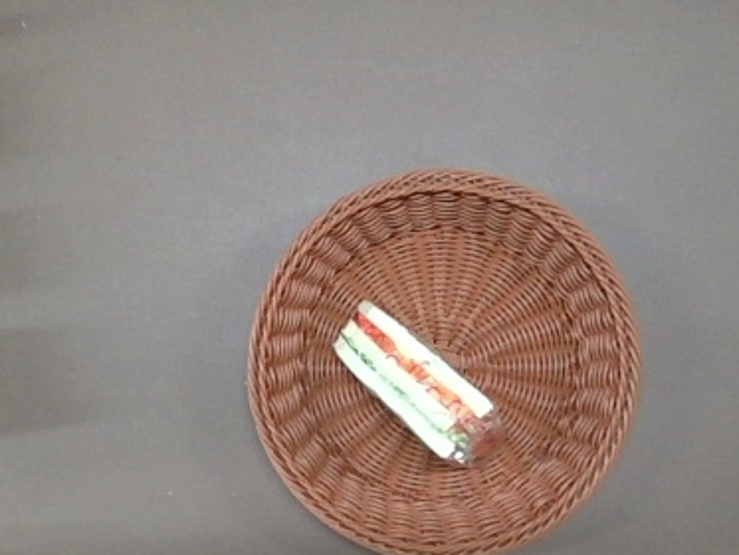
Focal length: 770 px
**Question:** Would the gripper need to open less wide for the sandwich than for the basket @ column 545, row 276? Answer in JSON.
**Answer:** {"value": "yes"}

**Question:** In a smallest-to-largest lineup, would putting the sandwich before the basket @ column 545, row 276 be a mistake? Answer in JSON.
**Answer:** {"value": "no"}

